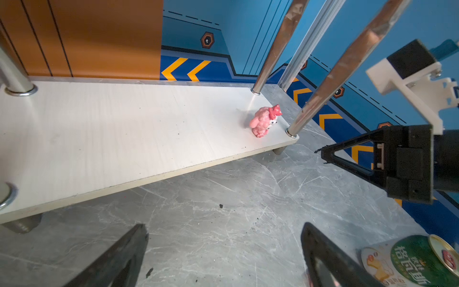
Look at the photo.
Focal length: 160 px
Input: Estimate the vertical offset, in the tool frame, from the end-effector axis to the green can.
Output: 16.9 centimeters down.
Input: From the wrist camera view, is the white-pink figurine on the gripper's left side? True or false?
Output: False.
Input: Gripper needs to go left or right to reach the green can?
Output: Right.
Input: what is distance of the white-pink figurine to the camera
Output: ~30.2 centimeters.
